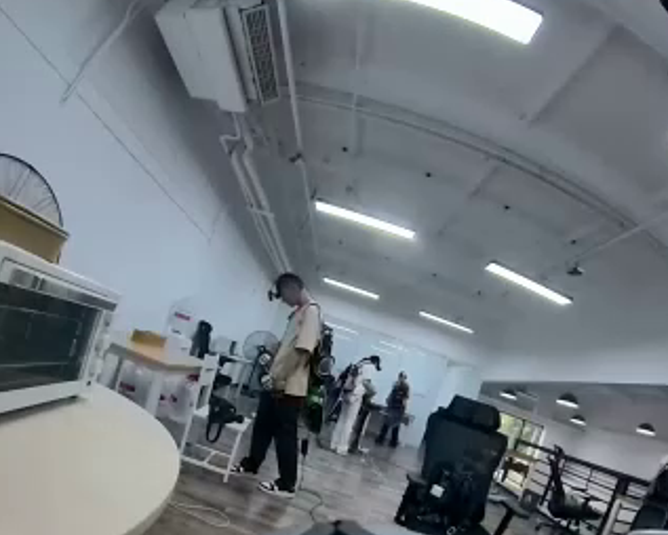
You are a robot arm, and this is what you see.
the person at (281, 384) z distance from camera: 7 ft
